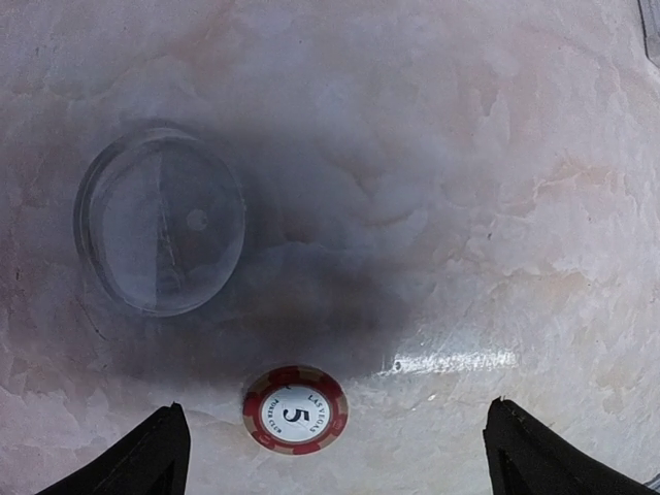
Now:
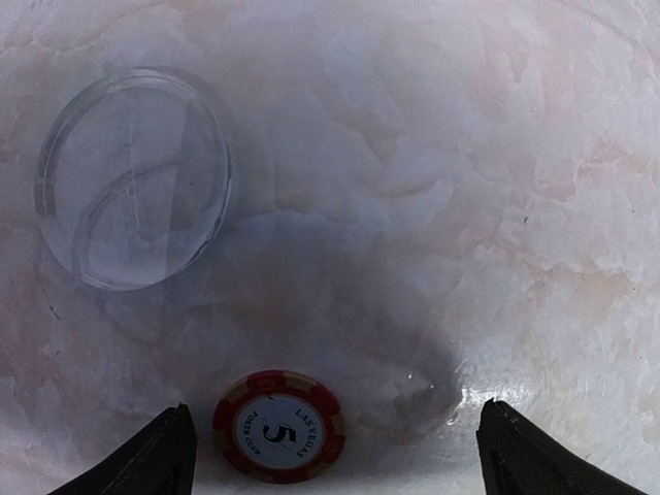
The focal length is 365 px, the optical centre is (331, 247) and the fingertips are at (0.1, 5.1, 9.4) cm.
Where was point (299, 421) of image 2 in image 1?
[311, 404]
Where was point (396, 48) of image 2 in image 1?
[380, 93]
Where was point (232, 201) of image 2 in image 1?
[248, 236]
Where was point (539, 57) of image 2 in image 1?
[508, 88]
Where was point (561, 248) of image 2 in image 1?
[521, 256]
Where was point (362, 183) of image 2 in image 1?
[353, 215]
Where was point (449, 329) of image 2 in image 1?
[426, 327]
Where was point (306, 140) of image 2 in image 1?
[306, 182]
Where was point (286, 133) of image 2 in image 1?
[288, 177]
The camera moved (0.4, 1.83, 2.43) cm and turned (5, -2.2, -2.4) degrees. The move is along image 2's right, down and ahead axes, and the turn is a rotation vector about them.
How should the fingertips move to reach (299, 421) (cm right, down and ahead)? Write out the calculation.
Same point in image 1: (311, 404)
Lens distortion: large, but it has little effect on this depth
With the camera's turn undone = (311, 404) rotated by (-5, 2.2, 2.4) degrees = (317, 442)
Parallax in y = 442 - 421 = 21 px
Pixels from centre = 442 - 247 = 195 px
Depth = (focal length * move down - pixels from centre * move ahead) / parallax = (365 * 1.83 - 195 * 2.43) / 21 = (667.95 - 473.85) / 21 = 194.1 / 21 = 9.2 cm
Right of the camera ≈ -0.9 cm
Down from the camera ≈ 4.8 cm
Offset = (right, down, depth) - fingertips = (-0.9, 4.8, 9.2) - (0.1, 5.1, 9.4) = (-1.0, -0.3, -0.2) cm
Between the fingers? yes
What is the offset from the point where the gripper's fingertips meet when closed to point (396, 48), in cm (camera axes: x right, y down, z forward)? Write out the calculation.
Same point in image 1: (380, 93)
Lens distortion: too large to triangulate
Depth by eye ≈ 9.9 cm
Right of the camera ≈ 2.0 cm
Down from the camera ≈ -6.1 cm
Offset = (right, down, depth) - fingertips = (2.0, -6.1, 9.9) - (0.1, 5.1, 9.4) = (1.9, -11.2, 0.5) cm
Between the fingers? no
